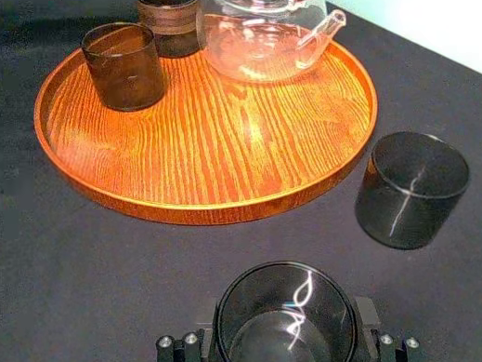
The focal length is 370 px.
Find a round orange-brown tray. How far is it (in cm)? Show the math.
Position in the image: (215, 138)
Opposite edges: (39, 140), (374, 129)
Apparent size = sqrt((374 - 39)**2 + (140 - 129)**2) = 335 px
Actual size ~ 28.8 cm
Distance = focal length * actual size / apparent size = 370 * 28.8 / 335 = 31.8 cm
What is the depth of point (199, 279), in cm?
24.3
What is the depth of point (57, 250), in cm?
25.4
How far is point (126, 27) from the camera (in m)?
0.362
